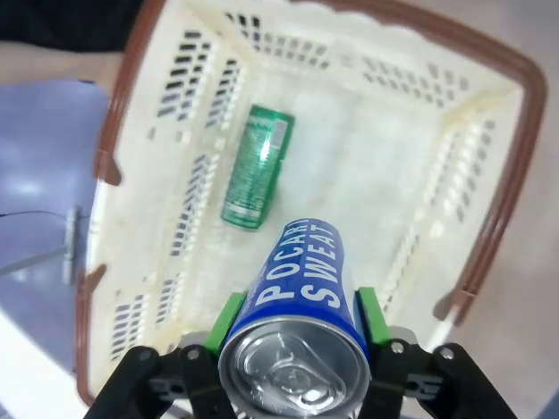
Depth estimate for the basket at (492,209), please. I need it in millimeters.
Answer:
142 millimeters or so.
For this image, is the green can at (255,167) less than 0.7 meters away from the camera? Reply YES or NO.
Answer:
YES
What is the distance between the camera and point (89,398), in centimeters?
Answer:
About 23.8 centimeters.
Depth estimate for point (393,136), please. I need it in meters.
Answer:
That's 0.334 meters.
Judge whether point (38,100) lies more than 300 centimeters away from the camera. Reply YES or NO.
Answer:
NO
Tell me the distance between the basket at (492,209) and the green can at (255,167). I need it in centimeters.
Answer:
It's about 22.9 centimeters.
